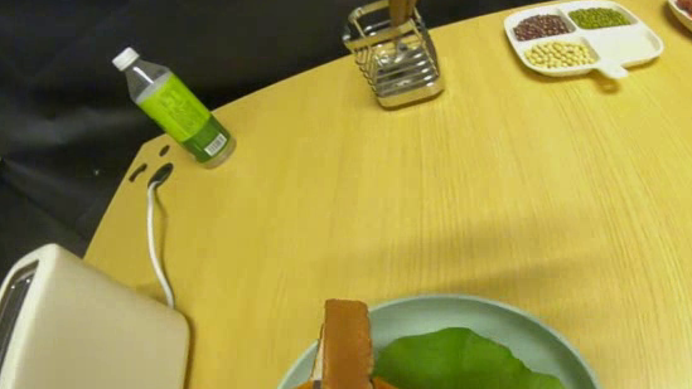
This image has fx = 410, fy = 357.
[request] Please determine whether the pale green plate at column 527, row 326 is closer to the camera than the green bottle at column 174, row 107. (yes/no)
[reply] yes
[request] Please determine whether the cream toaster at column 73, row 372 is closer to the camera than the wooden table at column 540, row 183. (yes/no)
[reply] yes
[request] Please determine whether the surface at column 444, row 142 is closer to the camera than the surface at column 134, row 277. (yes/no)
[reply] yes
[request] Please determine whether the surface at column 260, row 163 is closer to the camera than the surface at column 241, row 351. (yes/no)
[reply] no
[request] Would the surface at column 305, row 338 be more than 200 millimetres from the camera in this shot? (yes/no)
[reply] yes
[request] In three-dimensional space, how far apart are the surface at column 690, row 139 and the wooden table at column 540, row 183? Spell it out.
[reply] one hundred forty-one millimetres
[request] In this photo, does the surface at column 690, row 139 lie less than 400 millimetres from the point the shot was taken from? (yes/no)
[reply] yes
